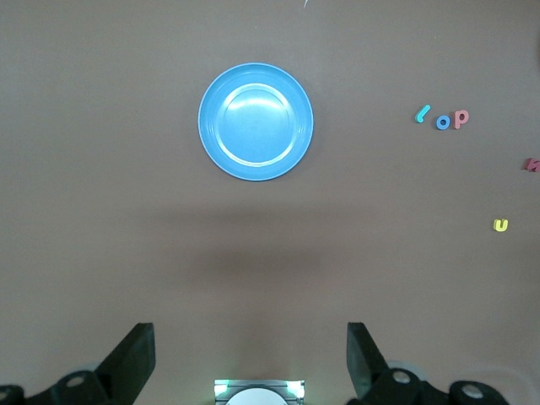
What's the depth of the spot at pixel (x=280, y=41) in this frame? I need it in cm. Roughly 55.7 cm from the viewpoint.
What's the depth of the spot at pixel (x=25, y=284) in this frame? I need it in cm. Roughly 63.3 cm from the viewpoint.
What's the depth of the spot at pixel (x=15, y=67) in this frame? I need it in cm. Roughly 54.9 cm from the viewpoint.
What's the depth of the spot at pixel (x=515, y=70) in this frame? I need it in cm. Roughly 58.5 cm from the viewpoint.
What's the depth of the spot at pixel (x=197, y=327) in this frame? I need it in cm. Roughly 66.9 cm from the viewpoint.
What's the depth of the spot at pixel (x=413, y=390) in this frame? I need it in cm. Roughly 9.8 cm from the viewpoint.
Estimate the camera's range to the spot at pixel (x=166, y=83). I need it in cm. The depth is 56.4 cm.
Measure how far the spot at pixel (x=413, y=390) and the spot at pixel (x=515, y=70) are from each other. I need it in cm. About 69.5 cm, straight-line.
